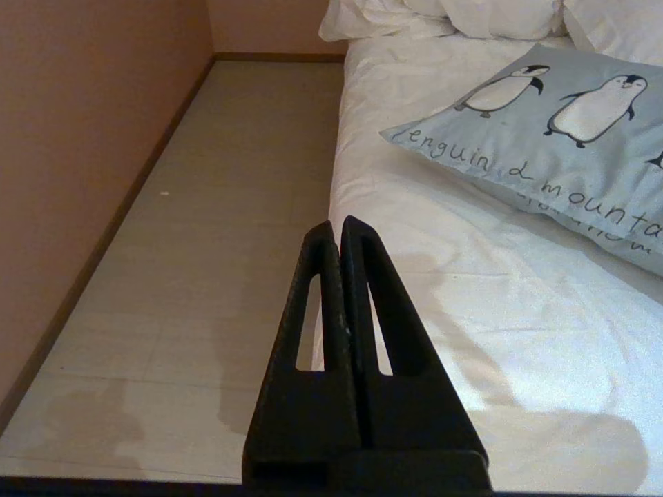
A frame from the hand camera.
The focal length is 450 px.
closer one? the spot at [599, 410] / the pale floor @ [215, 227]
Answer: spot at [599, 410]
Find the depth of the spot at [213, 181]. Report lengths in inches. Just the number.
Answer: 62.8
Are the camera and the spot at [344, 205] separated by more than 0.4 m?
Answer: yes
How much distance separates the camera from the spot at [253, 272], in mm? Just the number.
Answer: 1306
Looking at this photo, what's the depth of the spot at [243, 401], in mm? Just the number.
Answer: 1035
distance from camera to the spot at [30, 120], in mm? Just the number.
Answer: 986
